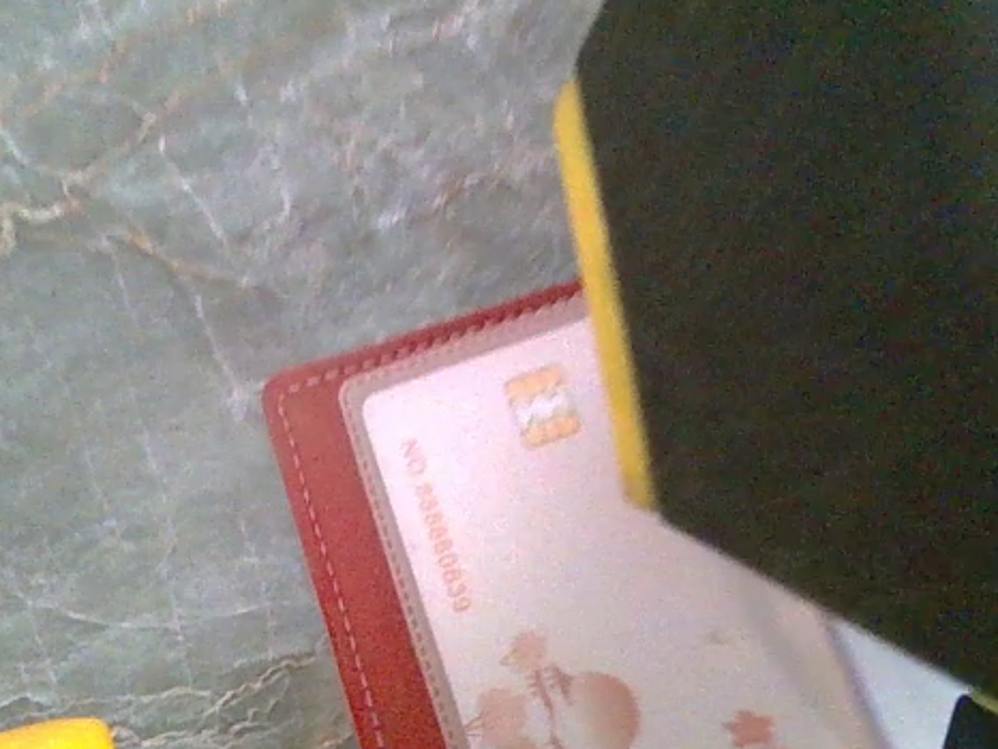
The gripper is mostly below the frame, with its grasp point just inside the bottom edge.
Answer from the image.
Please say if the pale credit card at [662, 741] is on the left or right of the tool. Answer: Going by the photo, right.
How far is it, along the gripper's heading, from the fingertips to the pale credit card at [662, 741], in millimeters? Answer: 19 millimeters or so.
